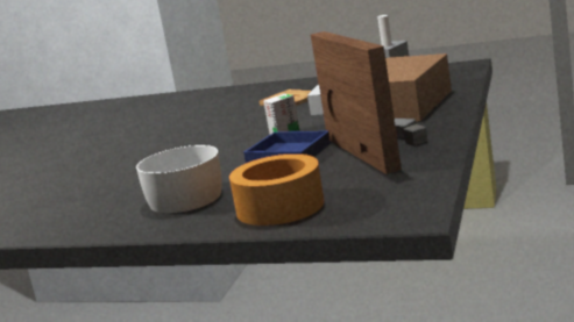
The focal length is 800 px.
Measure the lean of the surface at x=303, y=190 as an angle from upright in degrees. 0 deg
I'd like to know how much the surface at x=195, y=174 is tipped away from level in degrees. 89 deg
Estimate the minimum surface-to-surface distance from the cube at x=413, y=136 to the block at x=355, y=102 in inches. 2 in
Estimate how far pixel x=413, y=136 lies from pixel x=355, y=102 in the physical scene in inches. 4 in
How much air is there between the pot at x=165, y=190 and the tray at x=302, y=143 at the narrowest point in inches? 3 in
